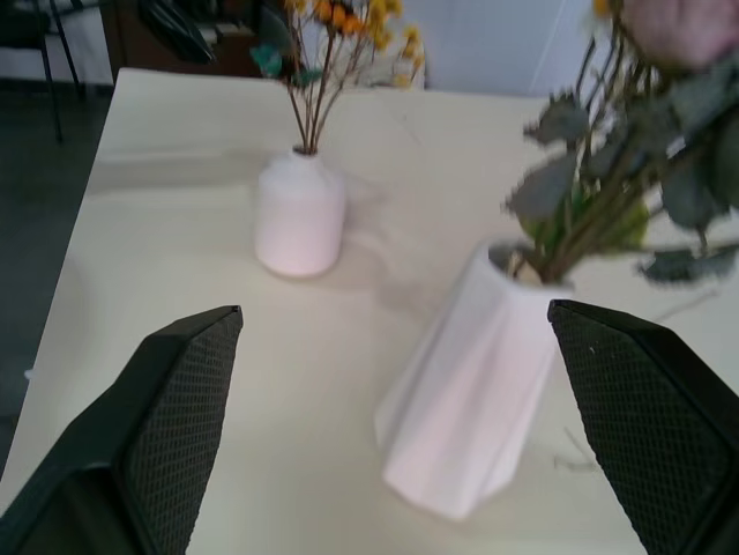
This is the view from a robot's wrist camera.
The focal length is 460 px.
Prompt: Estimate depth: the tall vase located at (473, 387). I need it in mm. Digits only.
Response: 187

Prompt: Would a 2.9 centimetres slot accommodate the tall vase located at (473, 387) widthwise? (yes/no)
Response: No.

